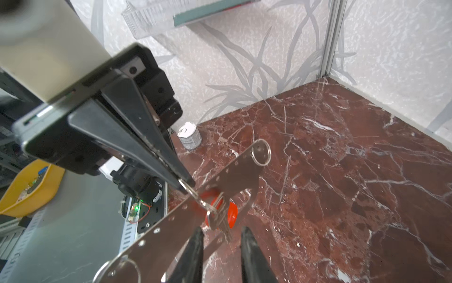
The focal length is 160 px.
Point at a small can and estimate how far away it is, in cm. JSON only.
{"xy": [189, 135], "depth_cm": 54.9}
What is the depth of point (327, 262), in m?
0.300
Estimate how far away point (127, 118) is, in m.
0.101
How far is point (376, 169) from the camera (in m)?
0.384
